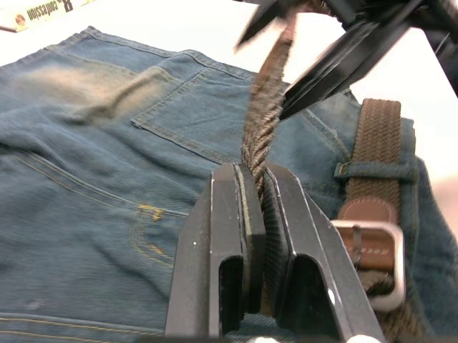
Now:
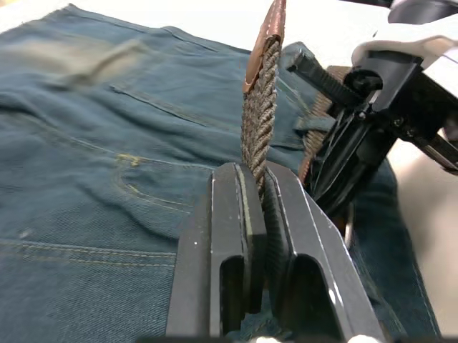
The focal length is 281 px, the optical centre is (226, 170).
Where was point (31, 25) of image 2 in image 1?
[50, 50]
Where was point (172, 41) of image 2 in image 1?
[194, 67]
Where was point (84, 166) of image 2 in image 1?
[101, 219]
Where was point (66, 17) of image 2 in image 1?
[85, 41]
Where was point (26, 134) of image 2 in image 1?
[40, 180]
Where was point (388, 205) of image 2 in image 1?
[450, 276]
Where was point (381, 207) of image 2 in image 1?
[442, 279]
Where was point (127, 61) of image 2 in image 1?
[148, 90]
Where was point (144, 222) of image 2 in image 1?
[169, 295]
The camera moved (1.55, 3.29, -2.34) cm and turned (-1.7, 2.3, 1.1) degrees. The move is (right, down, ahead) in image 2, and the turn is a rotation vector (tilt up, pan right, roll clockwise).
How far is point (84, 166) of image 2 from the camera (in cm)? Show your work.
Same point in image 1: (101, 219)
Lens distortion: small
Corrected for the turn = (101, 219) rotated by (1.7, -2.3, -1.1) degrees = (89, 214)
Shift in y = 214 - 166 = 48 px
Pixels from centre = 214 - 170 = 44 px
Depth = (focal length * move down - pixels from centre * move ahead) / shift = (281 * 3.29 - 44 * (-2.34)) / 48 = (924.49 - (-102.96)) / 48 = 1027.45 / 48 = 21.4 cm
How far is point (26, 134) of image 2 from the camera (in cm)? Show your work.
Same point in image 1: (40, 180)
Lens distortion: small
Corrected for the turn = (40, 180) rotated by (1.7, -2.3, -1.1) degrees = (24, 176)
Shift in y = 176 - 134 = 42 px
Pixels from centre = 176 - 170 = 6 px
Depth = (focal length * move down - pixels from centre * move ahead) / shift = (281 * 3.29 - 6 * (-2.34)) / 42 = (924.49 - (-14.04)) / 42 = 938.53 / 42 = 22.3 cm
